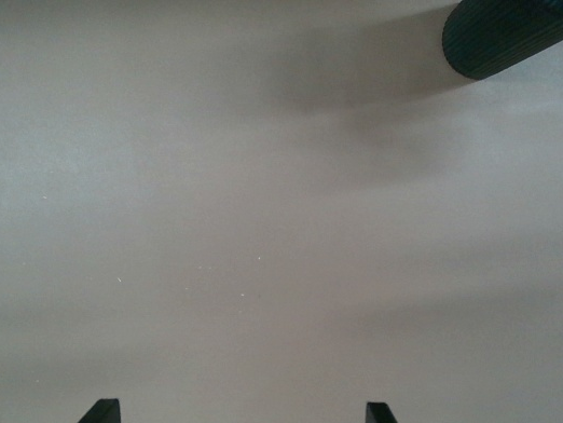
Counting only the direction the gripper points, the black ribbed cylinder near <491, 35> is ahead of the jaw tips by 27.7 centimeters.
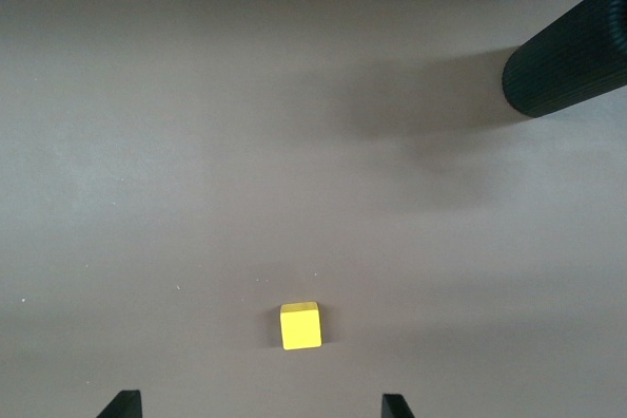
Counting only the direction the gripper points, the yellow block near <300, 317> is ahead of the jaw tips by 35.2 centimeters.
